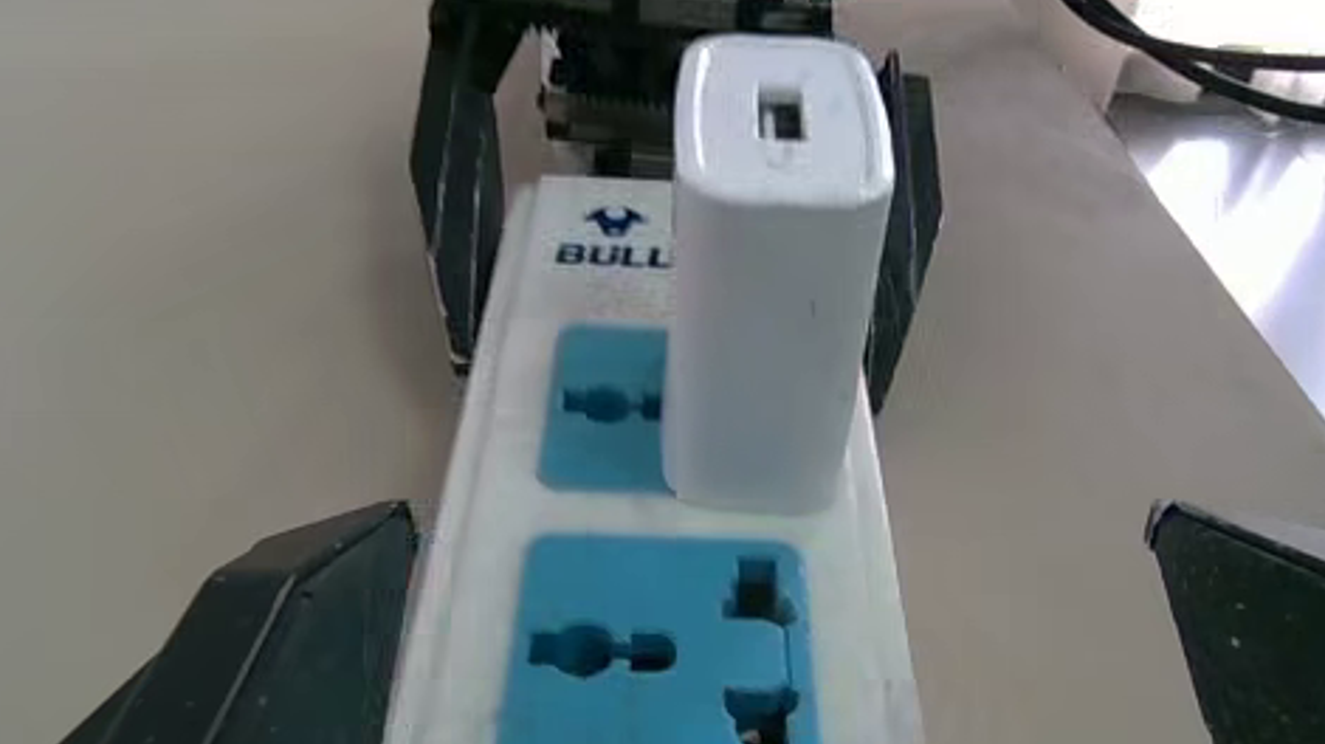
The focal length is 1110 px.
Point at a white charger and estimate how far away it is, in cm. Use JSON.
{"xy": [785, 170], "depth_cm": 10.7}
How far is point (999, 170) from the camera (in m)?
0.287
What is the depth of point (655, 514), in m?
0.133
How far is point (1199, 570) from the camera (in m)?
0.096
